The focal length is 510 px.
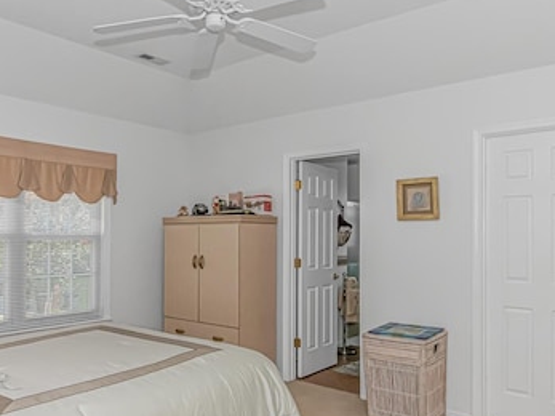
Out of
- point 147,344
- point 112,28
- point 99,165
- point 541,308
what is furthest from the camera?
point 99,165

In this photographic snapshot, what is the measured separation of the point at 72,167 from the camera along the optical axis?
13.5 ft

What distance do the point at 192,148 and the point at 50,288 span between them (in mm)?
2073

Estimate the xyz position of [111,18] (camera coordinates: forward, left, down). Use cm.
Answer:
(317, 104, -117)

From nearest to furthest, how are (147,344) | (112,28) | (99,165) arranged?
(112,28) < (147,344) < (99,165)

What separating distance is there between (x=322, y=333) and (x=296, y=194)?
140 cm

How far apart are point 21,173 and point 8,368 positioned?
1.91 m

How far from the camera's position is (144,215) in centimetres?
478

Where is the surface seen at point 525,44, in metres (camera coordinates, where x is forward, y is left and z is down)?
(3.38, -1.50, -0.99)

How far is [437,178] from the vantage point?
3.87 metres

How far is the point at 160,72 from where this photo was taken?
4280 millimetres

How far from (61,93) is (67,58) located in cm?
40

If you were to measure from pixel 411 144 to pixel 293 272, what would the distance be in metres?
1.51

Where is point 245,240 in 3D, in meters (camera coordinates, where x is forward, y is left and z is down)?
(4.29, 0.28, 0.28)

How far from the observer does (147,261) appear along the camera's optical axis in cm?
476

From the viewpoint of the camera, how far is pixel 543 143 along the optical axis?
3.59 meters

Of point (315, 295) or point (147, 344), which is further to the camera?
point (315, 295)

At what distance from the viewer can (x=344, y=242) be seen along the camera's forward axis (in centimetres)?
603

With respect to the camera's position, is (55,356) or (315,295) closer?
(55,356)

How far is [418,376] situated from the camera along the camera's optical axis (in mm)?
3425

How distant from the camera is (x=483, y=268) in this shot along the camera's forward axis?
3715 millimetres

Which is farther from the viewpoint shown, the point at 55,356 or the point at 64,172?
the point at 64,172

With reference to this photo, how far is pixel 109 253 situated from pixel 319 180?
2.07 meters
